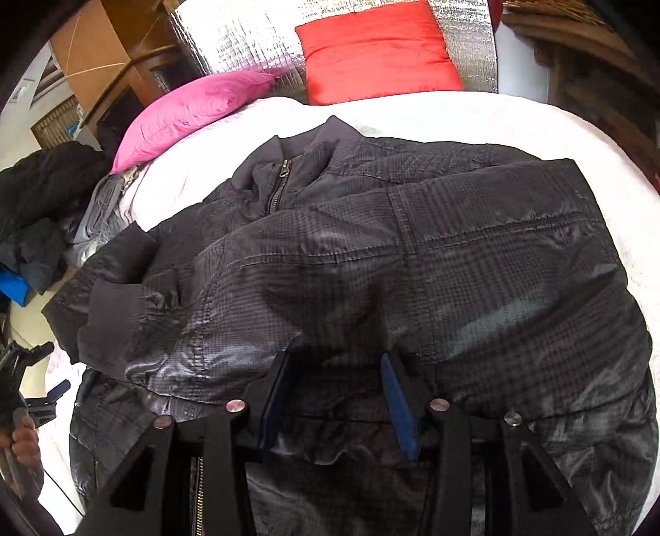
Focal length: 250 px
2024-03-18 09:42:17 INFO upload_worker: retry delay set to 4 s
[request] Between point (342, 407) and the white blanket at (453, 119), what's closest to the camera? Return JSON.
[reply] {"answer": "point (342, 407)"}
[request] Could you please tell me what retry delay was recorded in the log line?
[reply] The retry delay was set to 4 s.
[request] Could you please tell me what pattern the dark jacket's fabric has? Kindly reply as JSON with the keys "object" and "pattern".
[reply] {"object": "jacket", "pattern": "checked"}
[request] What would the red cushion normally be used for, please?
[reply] Resting or leaning on comfortably
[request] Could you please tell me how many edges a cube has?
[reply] Twelve edges
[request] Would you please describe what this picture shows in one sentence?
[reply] A dark jacket with folded sleeves lies on a white-covered bed with a pink and a red cushion behind it, while black gripper jaws reach in from the bottom of the view.
